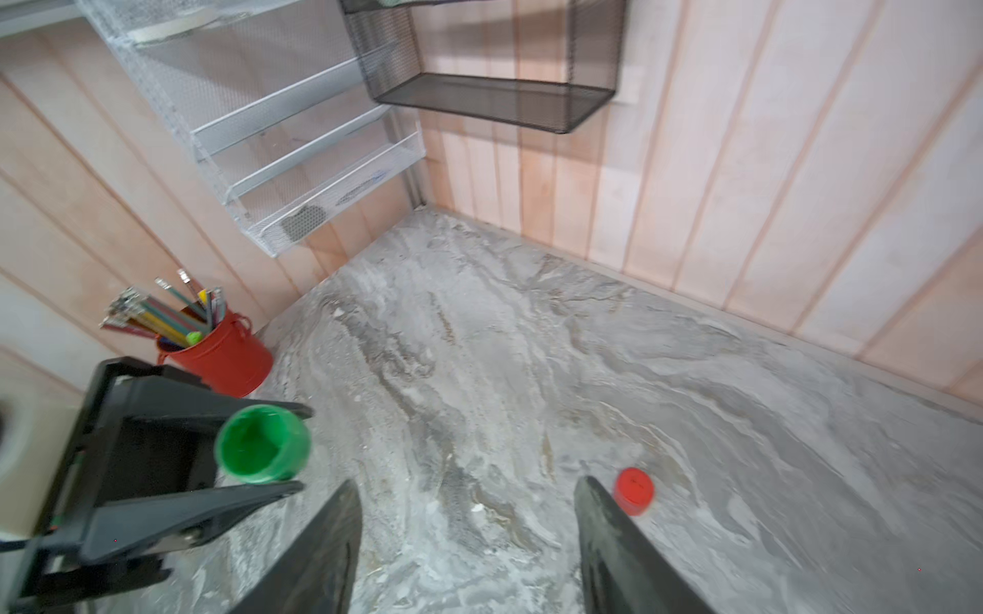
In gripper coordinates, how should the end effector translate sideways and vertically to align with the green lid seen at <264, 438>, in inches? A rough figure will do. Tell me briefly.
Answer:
Move 4 inches to the left and 2 inches down.
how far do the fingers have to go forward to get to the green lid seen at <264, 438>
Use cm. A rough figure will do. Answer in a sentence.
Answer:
Projected onto the approach axis, the distance from the fingertips to the green lid seen at <264, 438> comes to 6 centimetres.
